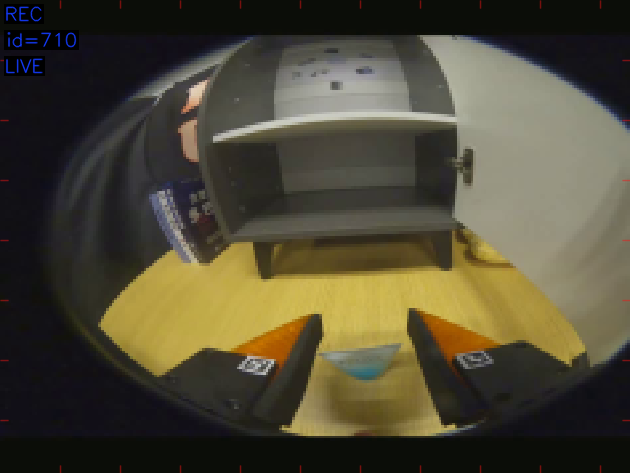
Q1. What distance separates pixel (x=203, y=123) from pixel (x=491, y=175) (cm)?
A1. around 36.4 cm

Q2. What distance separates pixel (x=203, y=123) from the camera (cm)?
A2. around 22.9 cm

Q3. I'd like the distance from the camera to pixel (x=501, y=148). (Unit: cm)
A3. around 13.1 cm

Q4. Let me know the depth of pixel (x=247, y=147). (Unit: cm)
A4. around 35.6 cm

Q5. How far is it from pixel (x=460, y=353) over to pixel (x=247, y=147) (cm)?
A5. around 42.8 cm

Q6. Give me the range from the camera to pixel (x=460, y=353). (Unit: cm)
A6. around 6.7 cm

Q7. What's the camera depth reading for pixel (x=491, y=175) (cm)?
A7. around 15.7 cm

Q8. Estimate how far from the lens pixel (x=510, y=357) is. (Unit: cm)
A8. around 4.4 cm

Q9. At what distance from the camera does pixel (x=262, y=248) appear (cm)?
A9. around 33.0 cm

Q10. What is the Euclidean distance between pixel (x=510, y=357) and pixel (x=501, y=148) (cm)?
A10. around 20.5 cm

